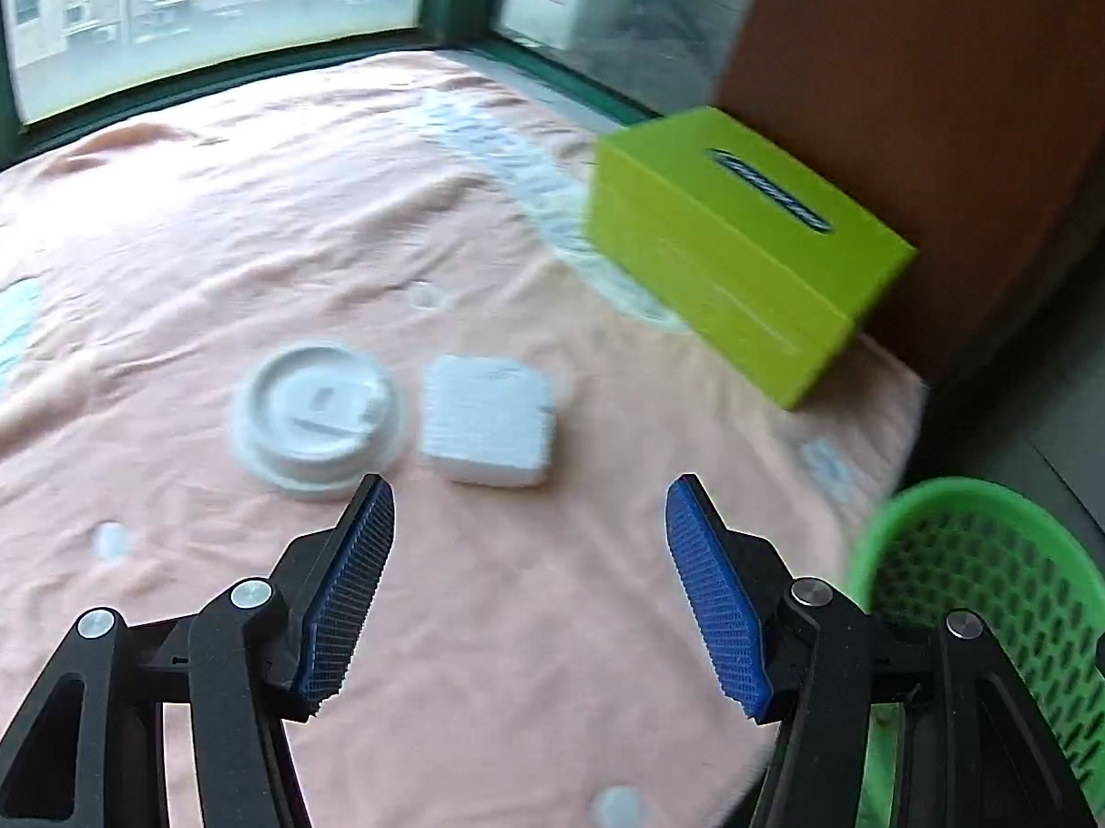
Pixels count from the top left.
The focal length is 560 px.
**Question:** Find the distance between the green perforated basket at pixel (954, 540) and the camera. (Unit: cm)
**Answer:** 29.2 cm

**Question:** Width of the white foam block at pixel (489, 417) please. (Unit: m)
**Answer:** 0.062 m

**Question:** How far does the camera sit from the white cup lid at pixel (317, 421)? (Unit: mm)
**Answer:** 249 mm

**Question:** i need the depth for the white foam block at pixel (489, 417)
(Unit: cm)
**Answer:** 26.2 cm

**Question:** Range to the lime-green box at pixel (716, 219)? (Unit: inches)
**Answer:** 12.5 in

